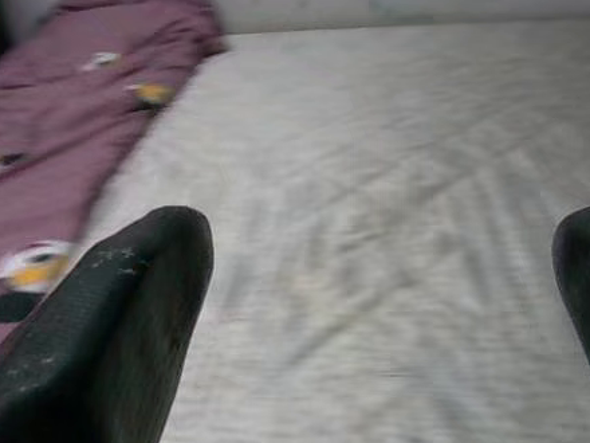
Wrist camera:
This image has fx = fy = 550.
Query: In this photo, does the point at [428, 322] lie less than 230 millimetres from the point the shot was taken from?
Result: No
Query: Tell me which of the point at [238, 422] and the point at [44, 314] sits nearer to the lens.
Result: The closer one is the point at [44, 314].
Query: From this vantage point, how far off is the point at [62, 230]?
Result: 710 millimetres from the camera.
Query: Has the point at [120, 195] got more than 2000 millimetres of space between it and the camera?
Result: No
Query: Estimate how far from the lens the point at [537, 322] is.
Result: Maybe 510 millimetres.
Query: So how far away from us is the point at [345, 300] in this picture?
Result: About 568 millimetres from the camera.
